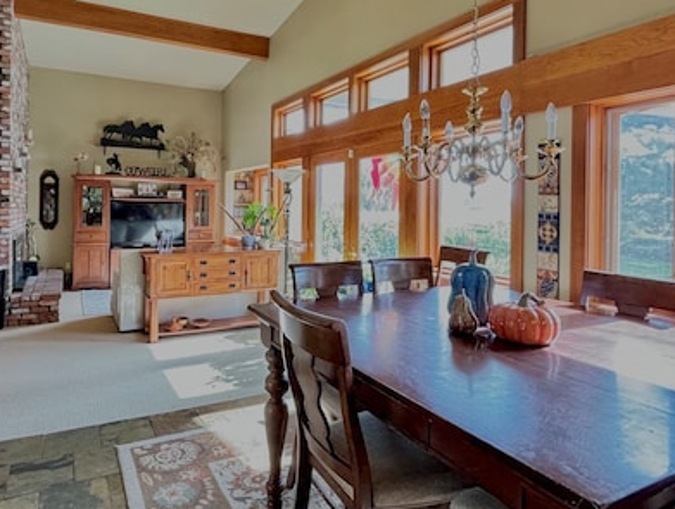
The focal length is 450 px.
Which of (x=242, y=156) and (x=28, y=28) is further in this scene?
(x=242, y=156)

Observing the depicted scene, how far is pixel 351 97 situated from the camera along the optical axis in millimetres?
5158

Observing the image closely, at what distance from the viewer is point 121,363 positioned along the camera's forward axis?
3.97m

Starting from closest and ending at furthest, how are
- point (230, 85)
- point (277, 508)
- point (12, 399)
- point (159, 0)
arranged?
point (277, 508), point (12, 399), point (159, 0), point (230, 85)

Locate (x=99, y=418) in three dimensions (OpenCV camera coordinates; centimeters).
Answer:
(-160, 108, 296)

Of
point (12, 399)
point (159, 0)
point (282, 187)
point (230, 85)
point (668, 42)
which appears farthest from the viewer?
point (230, 85)

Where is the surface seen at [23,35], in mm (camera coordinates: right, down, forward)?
(-4854, -3384, 6101)

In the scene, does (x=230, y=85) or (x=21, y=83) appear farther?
(x=230, y=85)

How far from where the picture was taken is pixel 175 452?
261 centimetres

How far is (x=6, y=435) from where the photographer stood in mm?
2660

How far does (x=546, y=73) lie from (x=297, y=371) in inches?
111

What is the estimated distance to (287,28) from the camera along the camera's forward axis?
6.28 metres

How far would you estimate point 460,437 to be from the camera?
124 cm

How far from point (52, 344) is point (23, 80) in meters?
4.52

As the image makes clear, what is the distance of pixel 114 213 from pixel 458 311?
7.74 metres

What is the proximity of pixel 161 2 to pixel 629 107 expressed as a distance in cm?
542

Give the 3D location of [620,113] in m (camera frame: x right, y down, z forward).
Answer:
(1.79, -0.93, 3.07)

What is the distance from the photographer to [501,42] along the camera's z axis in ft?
12.0

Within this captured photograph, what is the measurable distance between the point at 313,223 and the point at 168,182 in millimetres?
3913

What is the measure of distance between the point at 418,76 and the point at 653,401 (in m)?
3.46

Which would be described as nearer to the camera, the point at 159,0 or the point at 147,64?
the point at 159,0

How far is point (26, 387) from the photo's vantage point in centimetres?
333

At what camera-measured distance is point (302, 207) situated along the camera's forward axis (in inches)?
248
